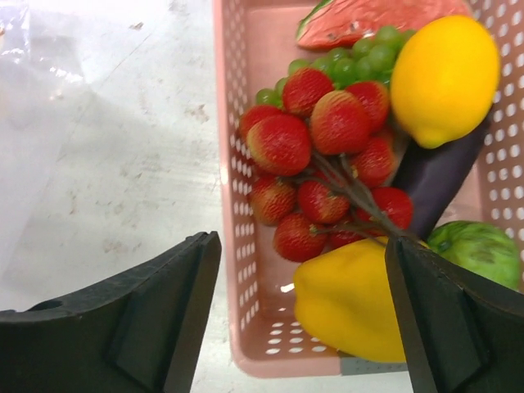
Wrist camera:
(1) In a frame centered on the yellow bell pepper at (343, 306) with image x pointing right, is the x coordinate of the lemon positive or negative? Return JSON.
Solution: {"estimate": "positive"}
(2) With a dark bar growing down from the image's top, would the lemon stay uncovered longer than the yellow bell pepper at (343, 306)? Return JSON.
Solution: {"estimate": "no"}
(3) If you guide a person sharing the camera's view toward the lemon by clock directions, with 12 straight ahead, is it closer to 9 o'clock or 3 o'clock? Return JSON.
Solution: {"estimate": "3 o'clock"}
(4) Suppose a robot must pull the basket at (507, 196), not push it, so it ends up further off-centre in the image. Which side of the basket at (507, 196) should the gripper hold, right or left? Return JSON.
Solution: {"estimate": "right"}
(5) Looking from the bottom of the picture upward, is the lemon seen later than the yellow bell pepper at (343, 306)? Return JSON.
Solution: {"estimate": "yes"}
